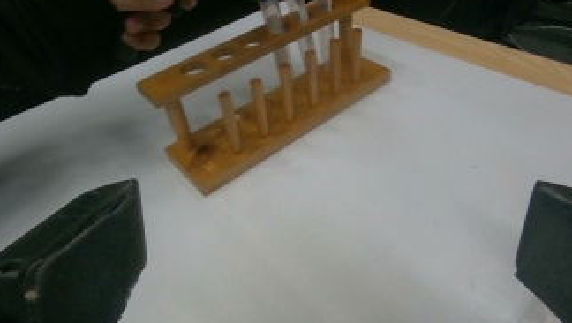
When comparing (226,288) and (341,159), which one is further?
(341,159)

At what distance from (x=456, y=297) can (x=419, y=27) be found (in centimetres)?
43.1

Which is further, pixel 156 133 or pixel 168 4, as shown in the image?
pixel 156 133

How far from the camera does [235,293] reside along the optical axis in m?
0.254

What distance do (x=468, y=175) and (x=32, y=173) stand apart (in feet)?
1.308

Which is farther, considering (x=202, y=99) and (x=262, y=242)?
(x=202, y=99)

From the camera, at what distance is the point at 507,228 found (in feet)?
0.879

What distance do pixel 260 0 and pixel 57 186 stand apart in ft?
0.810

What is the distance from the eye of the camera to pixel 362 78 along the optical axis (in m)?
0.402

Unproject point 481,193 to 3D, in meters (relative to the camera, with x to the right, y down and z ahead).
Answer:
(0.151, 0.025, 0.294)

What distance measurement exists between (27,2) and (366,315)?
0.315 metres

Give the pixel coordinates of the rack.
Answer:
(270, 101)

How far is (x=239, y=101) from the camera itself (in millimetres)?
428

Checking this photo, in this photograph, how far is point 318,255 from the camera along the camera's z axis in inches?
10.61

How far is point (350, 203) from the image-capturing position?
30.1 centimetres

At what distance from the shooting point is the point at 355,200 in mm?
303

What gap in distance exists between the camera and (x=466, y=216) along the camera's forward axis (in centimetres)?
28.0

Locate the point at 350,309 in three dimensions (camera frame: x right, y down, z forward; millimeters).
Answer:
(41, 93, 237)
